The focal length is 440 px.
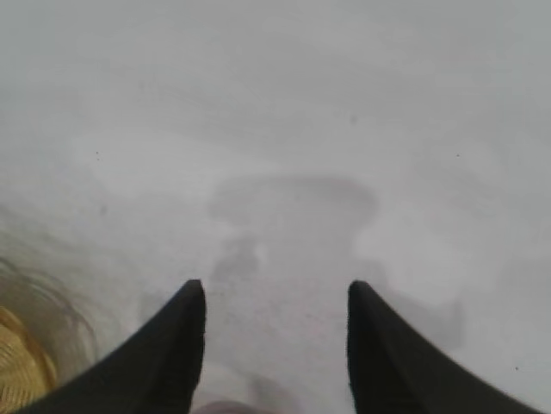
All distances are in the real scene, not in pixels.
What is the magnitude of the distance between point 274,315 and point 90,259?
10.1 cm

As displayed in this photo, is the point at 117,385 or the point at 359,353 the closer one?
the point at 117,385

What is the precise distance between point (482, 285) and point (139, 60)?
0.216 meters

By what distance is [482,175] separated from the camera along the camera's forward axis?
0.229 metres

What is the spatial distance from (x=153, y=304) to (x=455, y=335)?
0.503ft

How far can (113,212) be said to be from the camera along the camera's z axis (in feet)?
0.777

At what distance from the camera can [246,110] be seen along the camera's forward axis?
240mm

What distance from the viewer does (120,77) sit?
247 millimetres

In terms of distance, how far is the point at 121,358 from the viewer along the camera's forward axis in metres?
0.082

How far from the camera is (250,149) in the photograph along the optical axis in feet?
0.777

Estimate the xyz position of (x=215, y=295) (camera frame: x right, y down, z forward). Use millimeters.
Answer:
(-32, 50, 228)

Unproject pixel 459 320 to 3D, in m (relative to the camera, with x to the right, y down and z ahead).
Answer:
(0.090, 0.061, 0.220)

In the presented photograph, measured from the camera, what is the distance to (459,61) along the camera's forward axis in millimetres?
237

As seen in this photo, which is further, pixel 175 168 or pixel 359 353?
pixel 175 168

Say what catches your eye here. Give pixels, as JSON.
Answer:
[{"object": "basket", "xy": [21, 366]}]

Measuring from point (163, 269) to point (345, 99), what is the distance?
132 mm

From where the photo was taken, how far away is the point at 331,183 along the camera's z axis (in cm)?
23.2
